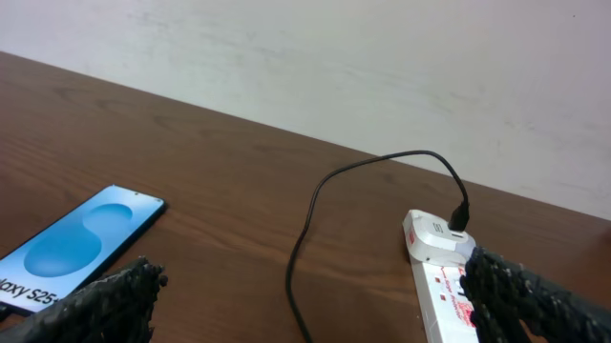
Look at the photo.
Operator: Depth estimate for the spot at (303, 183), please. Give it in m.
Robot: Roughly 0.474 metres.
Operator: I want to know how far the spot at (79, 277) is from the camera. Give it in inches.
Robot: Around 10.1 inches.
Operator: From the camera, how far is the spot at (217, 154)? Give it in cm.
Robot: 49.8 centimetres.
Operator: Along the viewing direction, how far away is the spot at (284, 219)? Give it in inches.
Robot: About 15.4 inches.
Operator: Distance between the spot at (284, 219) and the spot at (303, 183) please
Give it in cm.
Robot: About 9.5 centimetres, straight-line.
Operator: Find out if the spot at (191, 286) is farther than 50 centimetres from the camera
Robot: no
